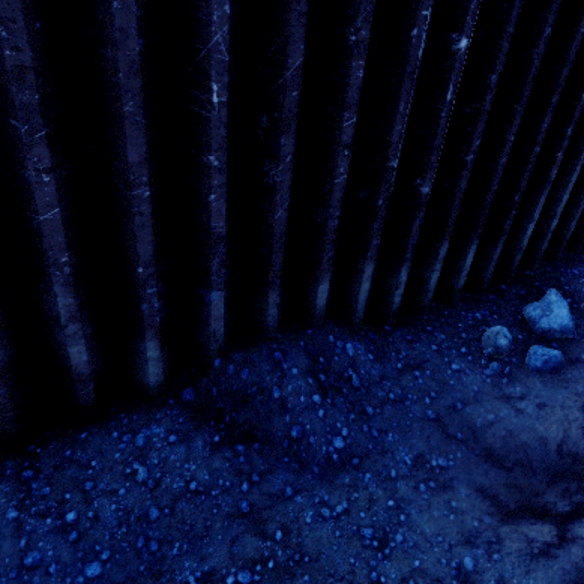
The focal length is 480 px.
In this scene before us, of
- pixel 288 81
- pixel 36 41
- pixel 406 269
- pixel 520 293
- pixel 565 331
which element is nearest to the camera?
pixel 36 41

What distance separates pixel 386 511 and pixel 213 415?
164cm

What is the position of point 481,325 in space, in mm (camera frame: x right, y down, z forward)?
(2288, 387, 5547)

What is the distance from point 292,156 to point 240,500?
106 inches

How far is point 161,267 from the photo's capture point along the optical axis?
366 cm

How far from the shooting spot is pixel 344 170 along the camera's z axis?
3.77 metres

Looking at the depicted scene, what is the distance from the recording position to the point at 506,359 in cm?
520

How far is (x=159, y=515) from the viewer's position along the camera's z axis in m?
3.91

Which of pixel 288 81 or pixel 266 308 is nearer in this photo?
pixel 288 81

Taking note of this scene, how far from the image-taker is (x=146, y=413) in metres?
4.27

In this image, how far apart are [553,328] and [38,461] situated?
206 inches

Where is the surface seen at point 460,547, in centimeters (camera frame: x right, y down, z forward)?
(138, 203, 392)

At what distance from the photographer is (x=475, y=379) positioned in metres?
5.03

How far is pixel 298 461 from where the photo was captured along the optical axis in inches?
168

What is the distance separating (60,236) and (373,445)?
119 inches

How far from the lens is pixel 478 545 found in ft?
12.9

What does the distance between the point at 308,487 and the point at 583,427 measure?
2.77 metres

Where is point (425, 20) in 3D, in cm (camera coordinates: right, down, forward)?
(98, -200, 324)

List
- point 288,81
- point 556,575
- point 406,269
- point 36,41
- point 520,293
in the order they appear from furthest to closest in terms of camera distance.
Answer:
point 520,293
point 406,269
point 556,575
point 288,81
point 36,41

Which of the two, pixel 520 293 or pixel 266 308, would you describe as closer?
pixel 266 308

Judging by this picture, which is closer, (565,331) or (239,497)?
(239,497)

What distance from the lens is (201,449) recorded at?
4.18 m

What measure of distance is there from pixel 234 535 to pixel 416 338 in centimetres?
261
